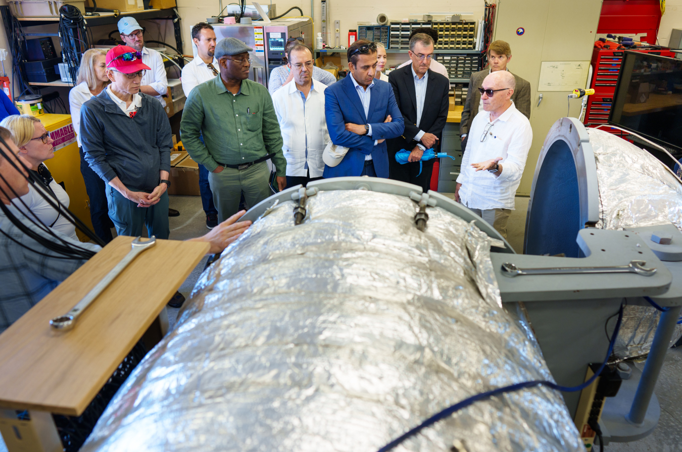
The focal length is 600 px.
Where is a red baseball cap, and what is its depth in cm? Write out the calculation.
Pixel: (122, 62)
Endpoints: (106, 55), (149, 67)
Span in the image = sqrt((149 - 106)^2 + (67 - 55)^2) = 45 px
Actual span ≈ 24.2 cm
Depth = focal length * actual span / span in the image = 600 * 24.2 / 45 = 322.7 cm
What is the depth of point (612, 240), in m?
2.168
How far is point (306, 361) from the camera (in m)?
1.572
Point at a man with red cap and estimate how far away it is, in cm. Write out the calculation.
Pixel: (130, 146)
Endpoints: (115, 48), (181, 303)
Span in the image = sqrt((181 - 115)^2 + (303 - 48)^2) = 263 px
Actual span ≈ 148.9 cm
Depth = focal length * actual span / span in the image = 600 * 148.9 / 263 = 339.7 cm
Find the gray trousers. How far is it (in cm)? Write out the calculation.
Pixel: (238, 186)
Endpoints: (213, 200), (269, 173)
Span in the image = sqrt((269 - 213)^2 + (200 - 173)^2) = 62 px
Actual span ≈ 38.9 cm
Depth = focal length * actual span / span in the image = 600 * 38.9 / 62 = 376.5 cm
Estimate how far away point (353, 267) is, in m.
1.774
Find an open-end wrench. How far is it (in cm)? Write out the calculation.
Pixel: (570, 270)
Endpoints: (502, 270), (654, 269)
Span in the image = sqrt((654 - 502)^2 + (270 - 269)^2) = 152 px
Actual span ≈ 51.9 cm
Depth = focal length * actual span / span in the image = 600 * 51.9 / 152 = 204.9 cm
